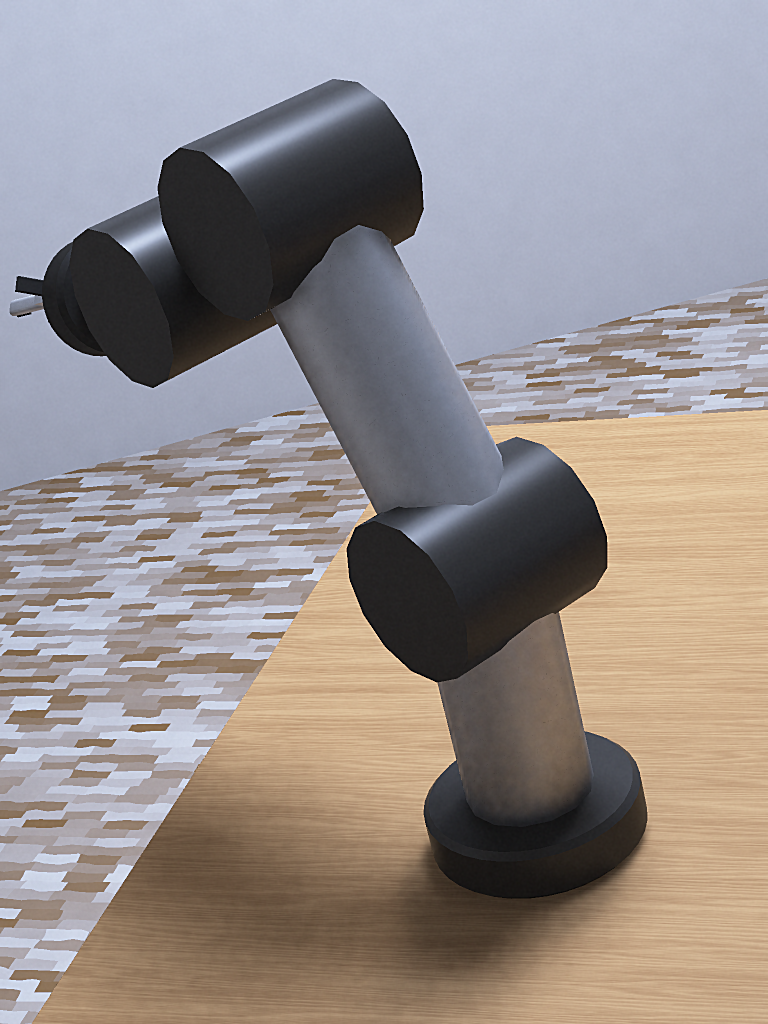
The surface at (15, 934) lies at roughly 10 feet from the camera.
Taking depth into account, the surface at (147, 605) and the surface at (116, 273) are 8 feet apart.
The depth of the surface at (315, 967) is 4 feet.
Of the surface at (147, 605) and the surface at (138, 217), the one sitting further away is the surface at (147, 605).
